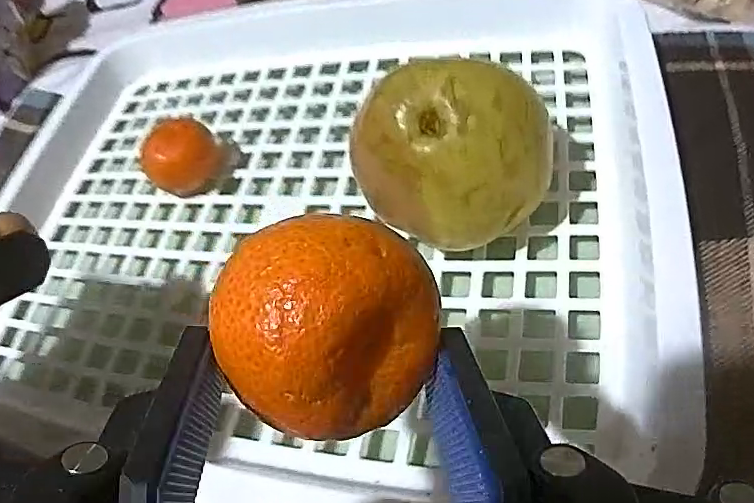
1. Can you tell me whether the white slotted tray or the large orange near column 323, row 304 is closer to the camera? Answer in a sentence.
That's the large orange.
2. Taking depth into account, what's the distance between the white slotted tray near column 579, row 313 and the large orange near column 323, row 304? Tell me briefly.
approx 13.1 cm
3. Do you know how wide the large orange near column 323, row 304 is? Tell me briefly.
Around 4.1 cm across.
